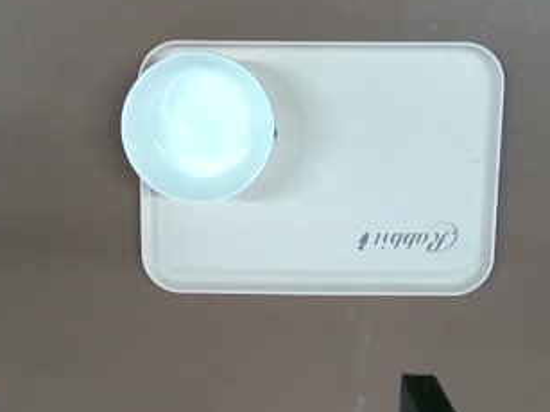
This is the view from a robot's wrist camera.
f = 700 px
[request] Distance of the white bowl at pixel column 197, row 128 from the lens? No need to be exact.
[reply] About 58 cm from the camera.
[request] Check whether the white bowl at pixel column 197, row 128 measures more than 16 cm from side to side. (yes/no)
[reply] No
